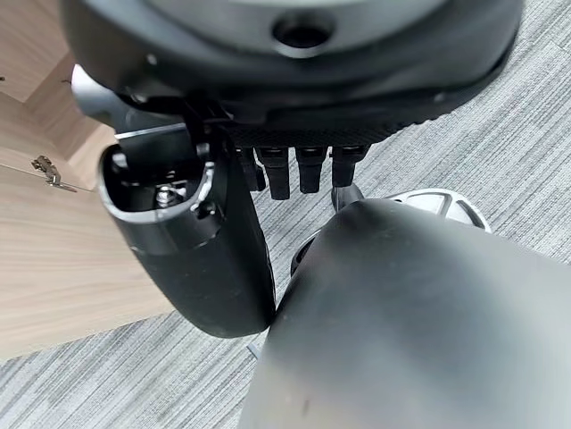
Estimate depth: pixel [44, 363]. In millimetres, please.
692
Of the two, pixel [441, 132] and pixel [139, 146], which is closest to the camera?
pixel [139, 146]
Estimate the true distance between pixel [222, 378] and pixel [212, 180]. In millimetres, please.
655
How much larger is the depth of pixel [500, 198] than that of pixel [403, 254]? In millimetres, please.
460
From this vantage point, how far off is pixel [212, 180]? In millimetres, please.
60
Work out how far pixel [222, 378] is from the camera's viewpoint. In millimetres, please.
600
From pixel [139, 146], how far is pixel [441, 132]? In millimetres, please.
641
